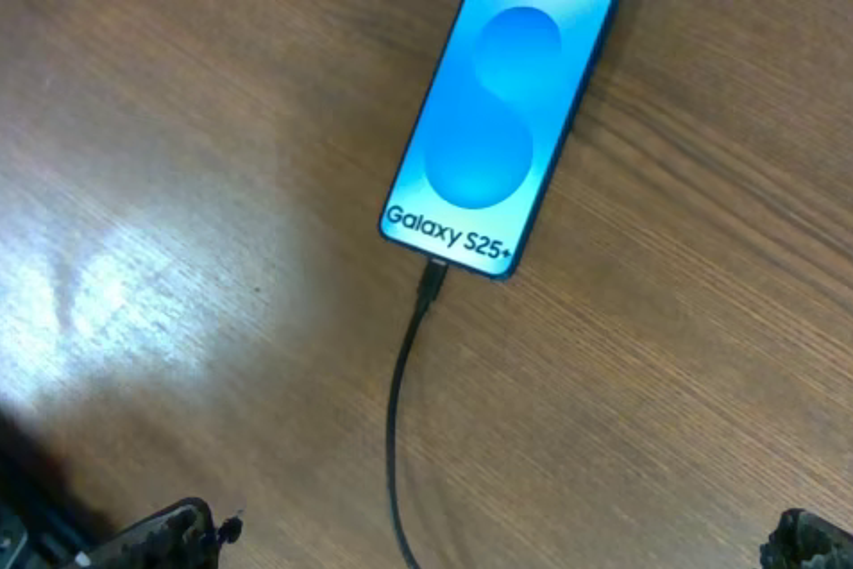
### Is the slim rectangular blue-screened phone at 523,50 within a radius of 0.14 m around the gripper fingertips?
no

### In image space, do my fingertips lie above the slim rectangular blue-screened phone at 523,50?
no

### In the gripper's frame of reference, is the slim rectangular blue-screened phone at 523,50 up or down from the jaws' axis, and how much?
0.074 m up

